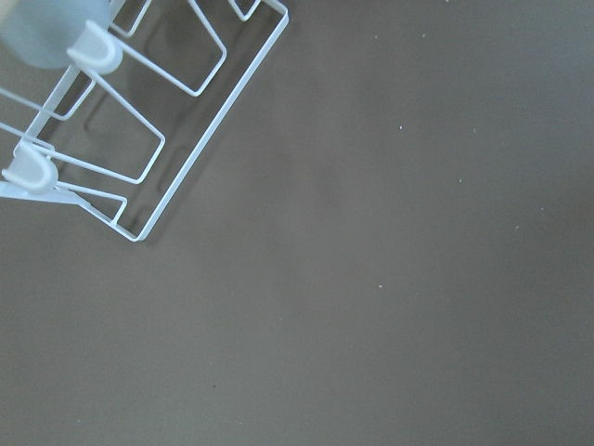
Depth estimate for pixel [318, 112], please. roughly 377 millimeters
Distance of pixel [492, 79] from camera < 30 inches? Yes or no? yes
